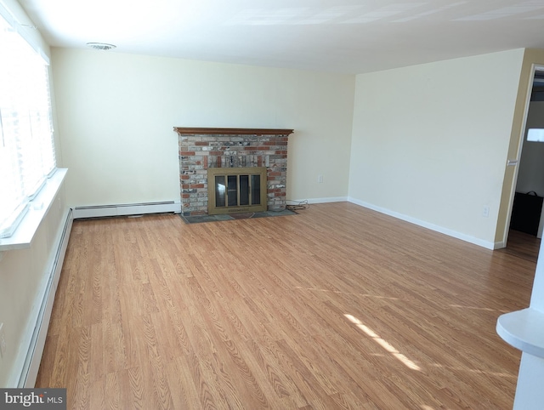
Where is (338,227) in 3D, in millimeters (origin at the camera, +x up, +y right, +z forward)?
(-307, 909, 4926)

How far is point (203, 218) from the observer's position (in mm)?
5180

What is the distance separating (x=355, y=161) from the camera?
6.39 m

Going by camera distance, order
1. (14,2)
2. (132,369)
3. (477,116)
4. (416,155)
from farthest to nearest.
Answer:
1. (416,155)
2. (477,116)
3. (14,2)
4. (132,369)

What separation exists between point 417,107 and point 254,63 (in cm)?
237

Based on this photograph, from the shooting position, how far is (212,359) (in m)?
2.12

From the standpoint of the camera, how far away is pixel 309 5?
2.50 meters

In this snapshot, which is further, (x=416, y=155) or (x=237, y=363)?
(x=416, y=155)

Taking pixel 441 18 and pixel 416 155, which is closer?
pixel 441 18

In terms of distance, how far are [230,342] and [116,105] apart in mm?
3819

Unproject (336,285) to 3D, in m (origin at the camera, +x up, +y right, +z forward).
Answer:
(-0.70, 0.56, 3.14)

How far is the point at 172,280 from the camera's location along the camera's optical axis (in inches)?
124

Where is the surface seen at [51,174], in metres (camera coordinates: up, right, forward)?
(0.30, -2.16, 3.54)

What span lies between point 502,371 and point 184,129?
4.35 metres

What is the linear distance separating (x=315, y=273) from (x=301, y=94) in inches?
138

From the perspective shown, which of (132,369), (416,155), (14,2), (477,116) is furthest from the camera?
(416,155)

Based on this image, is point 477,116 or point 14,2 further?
point 477,116

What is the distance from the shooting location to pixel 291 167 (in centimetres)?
605

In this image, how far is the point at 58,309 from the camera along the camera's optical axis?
8.60 feet

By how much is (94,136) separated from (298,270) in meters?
3.32

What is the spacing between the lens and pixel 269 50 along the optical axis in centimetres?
418

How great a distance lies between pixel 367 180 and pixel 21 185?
5073 mm

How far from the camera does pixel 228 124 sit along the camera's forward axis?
5.52 metres
